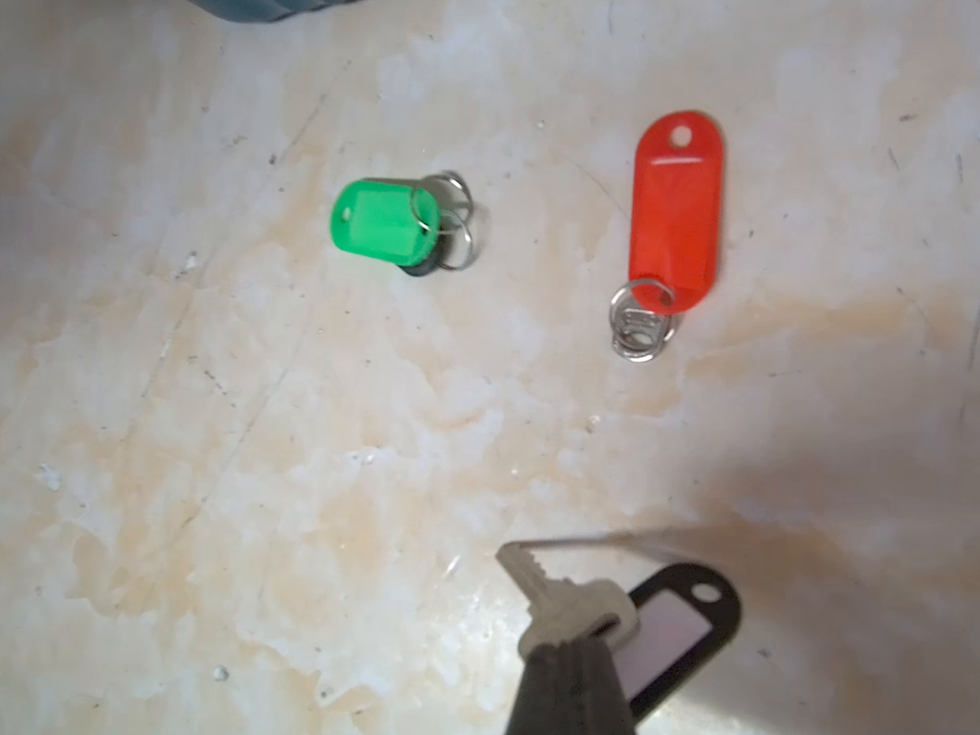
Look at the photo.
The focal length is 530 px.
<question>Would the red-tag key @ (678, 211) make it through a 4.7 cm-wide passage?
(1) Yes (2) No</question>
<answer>(1)</answer>
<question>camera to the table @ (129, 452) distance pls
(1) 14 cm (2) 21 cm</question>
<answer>(2)</answer>
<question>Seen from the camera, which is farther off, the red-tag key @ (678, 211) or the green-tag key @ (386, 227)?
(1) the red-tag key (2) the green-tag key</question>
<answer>(2)</answer>
